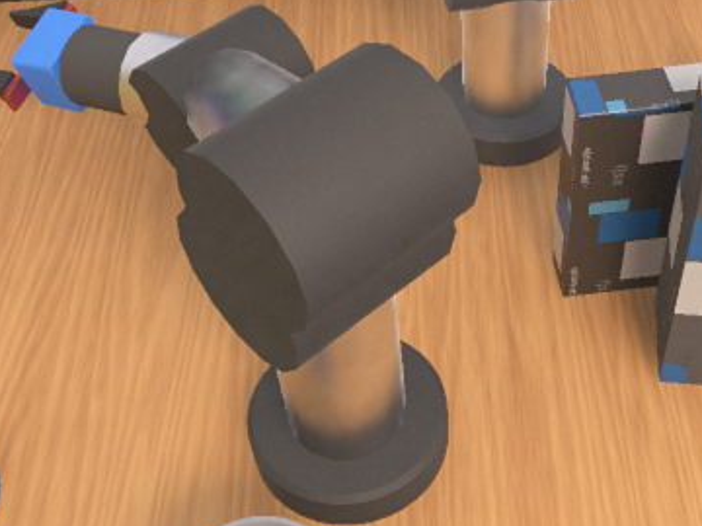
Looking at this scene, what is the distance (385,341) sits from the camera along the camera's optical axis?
56.8 centimetres

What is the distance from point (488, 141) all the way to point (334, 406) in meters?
0.30

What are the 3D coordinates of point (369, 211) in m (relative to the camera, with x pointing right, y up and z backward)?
(0.008, 0.022, -0.441)

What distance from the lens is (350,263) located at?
44.5 cm

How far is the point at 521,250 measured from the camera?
772mm

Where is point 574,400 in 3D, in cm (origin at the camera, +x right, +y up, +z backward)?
(14.8, -9.1, -68.5)

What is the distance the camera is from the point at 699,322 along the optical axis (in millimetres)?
632

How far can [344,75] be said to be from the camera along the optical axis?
46.1cm

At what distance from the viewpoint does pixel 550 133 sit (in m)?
0.81

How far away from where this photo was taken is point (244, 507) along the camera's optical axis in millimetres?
658

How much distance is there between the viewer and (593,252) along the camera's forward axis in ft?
2.31

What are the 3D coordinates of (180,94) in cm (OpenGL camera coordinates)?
(-11.7, 11.7, -70.9)

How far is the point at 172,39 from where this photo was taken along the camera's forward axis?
2.503 ft
